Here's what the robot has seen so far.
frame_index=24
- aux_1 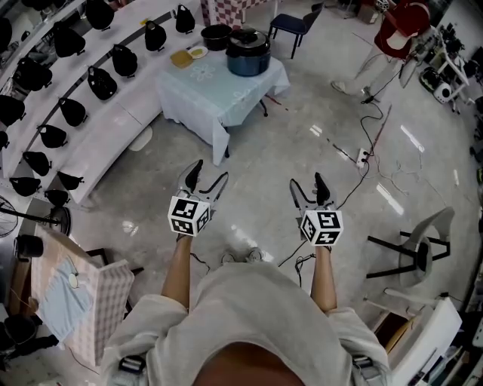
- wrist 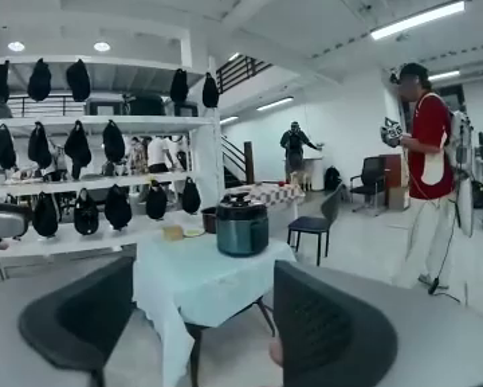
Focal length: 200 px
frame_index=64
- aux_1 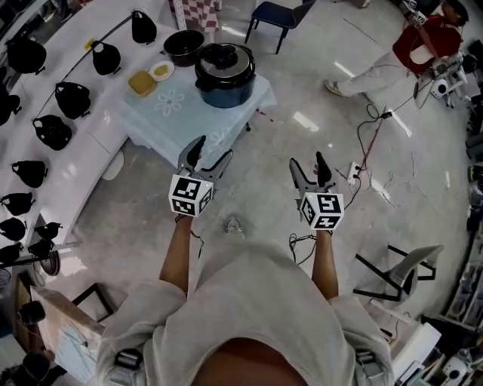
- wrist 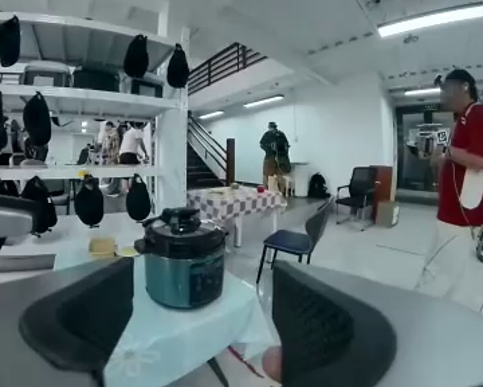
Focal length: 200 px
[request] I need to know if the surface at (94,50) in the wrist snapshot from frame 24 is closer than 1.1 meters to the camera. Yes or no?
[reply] No.
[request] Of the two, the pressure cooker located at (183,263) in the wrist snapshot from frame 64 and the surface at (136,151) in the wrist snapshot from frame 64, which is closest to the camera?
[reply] pressure cooker located at (183,263) in the wrist snapshot from frame 64
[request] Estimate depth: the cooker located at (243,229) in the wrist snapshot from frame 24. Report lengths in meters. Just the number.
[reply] 0.90
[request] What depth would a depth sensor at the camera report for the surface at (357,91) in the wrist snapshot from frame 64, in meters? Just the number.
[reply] 3.64
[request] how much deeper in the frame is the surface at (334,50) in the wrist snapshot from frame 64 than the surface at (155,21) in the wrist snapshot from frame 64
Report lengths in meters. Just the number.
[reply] 0.43
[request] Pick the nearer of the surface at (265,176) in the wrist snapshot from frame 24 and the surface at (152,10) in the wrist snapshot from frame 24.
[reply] surface at (152,10) in the wrist snapshot from frame 24
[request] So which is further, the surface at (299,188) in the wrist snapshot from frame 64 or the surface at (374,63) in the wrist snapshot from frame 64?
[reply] surface at (299,188) in the wrist snapshot from frame 64
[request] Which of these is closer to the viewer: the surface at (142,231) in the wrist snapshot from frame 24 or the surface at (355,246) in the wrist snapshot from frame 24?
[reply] surface at (142,231) in the wrist snapshot from frame 24
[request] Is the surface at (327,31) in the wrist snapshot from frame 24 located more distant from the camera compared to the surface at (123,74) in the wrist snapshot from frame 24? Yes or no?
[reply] Yes.
